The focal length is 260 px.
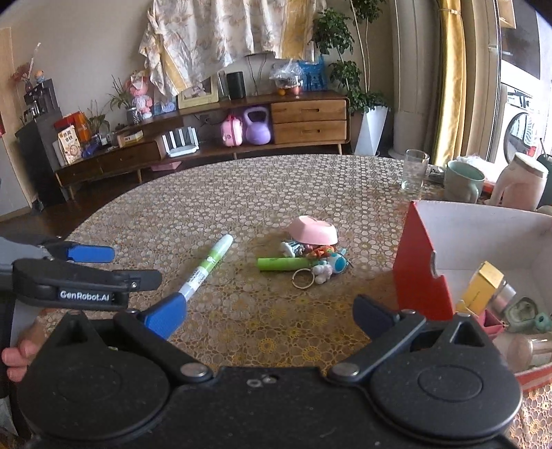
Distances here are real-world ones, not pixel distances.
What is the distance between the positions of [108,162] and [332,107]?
1.703 metres

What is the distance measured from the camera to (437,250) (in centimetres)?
28.3

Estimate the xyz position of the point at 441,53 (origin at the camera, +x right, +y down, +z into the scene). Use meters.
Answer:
(1.024, -1.099, 0.992)

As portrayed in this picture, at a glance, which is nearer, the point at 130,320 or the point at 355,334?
the point at 130,320

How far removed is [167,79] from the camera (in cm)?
149.2

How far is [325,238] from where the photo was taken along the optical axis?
1.142 ft

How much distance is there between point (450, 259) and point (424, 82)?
1558 mm

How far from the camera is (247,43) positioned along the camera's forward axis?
4.455 feet

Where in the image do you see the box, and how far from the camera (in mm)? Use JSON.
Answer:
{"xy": [419, 273], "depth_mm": 219}

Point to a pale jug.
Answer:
[519, 186]

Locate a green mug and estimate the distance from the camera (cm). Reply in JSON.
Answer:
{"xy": [462, 181], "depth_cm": 36.6}

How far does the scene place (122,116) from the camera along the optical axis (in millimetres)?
1698

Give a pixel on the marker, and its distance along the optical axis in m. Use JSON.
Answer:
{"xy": [207, 267], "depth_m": 0.342}

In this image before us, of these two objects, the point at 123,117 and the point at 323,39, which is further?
the point at 123,117

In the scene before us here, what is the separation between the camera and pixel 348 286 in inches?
12.13

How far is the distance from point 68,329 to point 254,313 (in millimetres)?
244

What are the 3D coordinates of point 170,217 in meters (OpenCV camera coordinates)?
(-0.201, -0.037, 0.485)

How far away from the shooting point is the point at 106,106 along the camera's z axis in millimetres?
1634

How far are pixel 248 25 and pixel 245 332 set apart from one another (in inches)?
71.37

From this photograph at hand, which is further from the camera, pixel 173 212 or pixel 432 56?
pixel 432 56

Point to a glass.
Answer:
[415, 169]

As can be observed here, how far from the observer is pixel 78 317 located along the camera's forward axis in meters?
0.068
